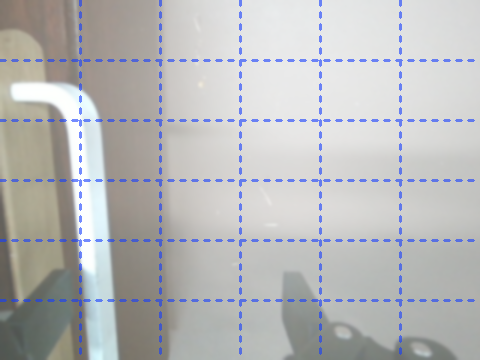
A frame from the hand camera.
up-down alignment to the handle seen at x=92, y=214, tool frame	up 1.4 in
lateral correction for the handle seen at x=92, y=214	left
